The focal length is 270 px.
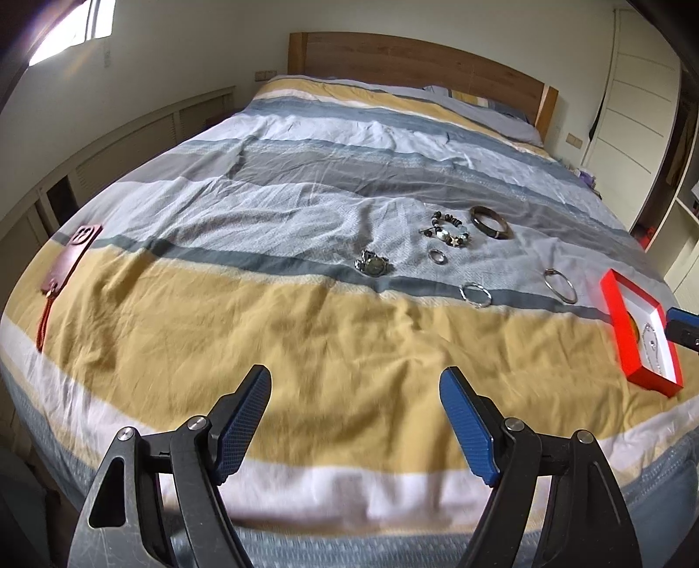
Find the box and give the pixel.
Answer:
[639,332]

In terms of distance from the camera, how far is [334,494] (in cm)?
14.3

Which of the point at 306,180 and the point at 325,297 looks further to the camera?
the point at 306,180

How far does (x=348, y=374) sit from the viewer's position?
205mm

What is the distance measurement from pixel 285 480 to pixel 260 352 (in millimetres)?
104

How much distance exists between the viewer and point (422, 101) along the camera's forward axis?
111.8cm

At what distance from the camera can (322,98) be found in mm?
1026

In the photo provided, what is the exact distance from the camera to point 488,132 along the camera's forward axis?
1092mm

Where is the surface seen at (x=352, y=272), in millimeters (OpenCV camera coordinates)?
(-3, -26, 281)

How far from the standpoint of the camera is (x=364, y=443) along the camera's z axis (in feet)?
0.57

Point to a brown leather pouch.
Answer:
(70, 261)

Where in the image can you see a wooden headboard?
(415, 61)

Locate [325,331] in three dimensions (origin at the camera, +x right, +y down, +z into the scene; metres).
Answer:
(-0.026, 0.029, 0.231)

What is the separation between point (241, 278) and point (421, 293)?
0.611 feet

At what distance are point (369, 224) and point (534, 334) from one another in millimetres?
244

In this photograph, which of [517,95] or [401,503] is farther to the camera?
[517,95]

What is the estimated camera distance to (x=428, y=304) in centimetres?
26.5

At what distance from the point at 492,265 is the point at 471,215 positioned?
11.3 cm

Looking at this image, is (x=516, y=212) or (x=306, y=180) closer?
(x=306, y=180)

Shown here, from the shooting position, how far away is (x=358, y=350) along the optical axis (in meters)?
0.22

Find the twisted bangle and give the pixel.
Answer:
(475, 294)
